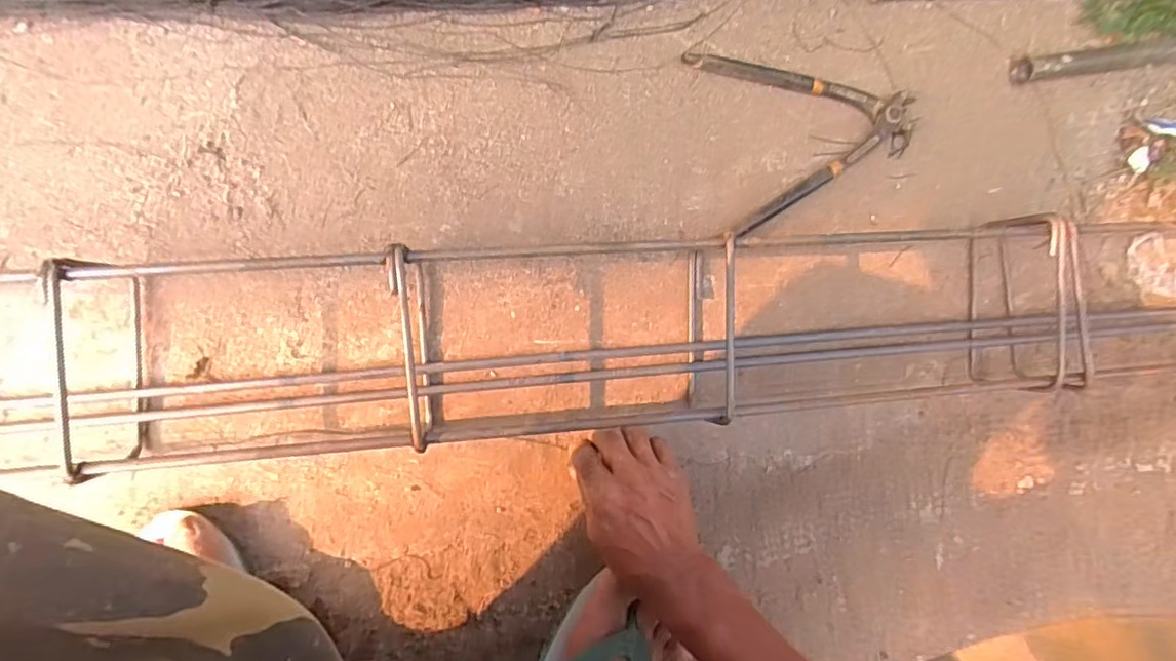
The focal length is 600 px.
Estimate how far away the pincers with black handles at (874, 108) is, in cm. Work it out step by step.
Opposite edges: (681, 57), (909, 143)
Actual size ≈ 21.6 cm
Size in the image = √((909 - 681)² + (143 - 57)²) = 244 px
Distance from the camera = focal length · actual size / size in the image = 600 · 21.6 / 244 = 53.1 cm
